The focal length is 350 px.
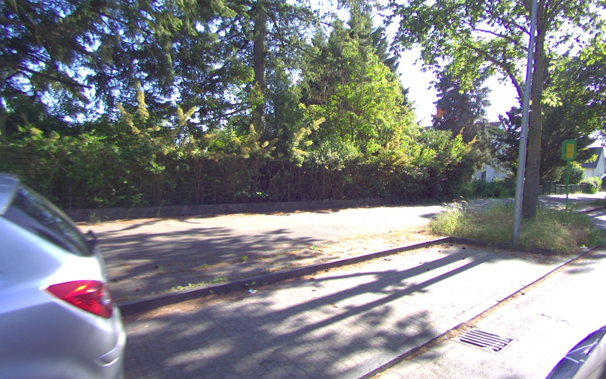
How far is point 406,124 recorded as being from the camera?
1676cm

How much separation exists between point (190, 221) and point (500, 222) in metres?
7.02

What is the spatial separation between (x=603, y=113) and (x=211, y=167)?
81.8 feet

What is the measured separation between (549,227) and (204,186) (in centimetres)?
921

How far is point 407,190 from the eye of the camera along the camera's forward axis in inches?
608

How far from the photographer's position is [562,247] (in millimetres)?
7624

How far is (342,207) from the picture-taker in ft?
39.5

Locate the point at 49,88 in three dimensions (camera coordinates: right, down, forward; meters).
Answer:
(-8.92, -3.41, 11.96)

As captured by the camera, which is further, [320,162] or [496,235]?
[320,162]

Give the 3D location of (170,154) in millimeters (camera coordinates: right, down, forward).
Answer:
(-3377, -843, 8776)

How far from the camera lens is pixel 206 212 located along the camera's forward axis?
926 centimetres

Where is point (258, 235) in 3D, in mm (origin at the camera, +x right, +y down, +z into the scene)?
(-854, 842, 6613)

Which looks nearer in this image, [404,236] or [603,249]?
[404,236]

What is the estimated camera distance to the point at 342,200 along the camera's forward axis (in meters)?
12.8

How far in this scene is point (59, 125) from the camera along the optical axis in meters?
9.38

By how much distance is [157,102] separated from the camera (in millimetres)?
12559

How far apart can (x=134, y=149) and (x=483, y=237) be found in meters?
8.15

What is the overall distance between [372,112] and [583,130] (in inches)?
805

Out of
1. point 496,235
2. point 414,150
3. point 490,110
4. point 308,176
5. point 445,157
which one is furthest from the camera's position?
point 490,110

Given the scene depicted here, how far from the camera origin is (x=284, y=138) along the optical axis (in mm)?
11678

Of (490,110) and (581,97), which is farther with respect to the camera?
(490,110)

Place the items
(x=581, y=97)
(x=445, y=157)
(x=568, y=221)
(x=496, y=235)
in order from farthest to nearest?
(x=581, y=97), (x=445, y=157), (x=568, y=221), (x=496, y=235)

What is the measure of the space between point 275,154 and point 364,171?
12.5 ft
